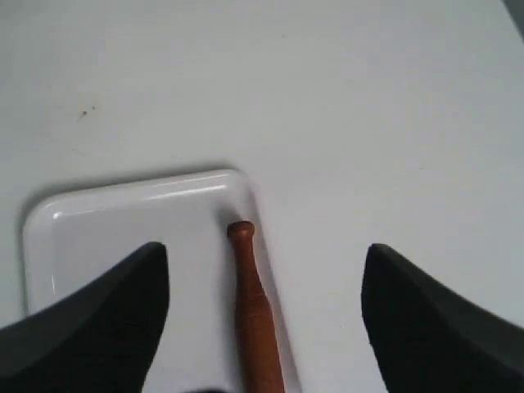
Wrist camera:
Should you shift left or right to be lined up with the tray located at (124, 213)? left
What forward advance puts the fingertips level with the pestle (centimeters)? 16.4 centimeters
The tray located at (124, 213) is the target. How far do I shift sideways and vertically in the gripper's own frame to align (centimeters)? left 11.8 centimeters, down 7.6 centimeters
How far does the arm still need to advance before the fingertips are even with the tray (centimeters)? 22.0 centimeters
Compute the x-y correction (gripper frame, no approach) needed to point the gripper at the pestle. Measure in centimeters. left 0.6 centimeters, down 13.6 centimeters
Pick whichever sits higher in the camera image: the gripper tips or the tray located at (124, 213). the tray located at (124, 213)
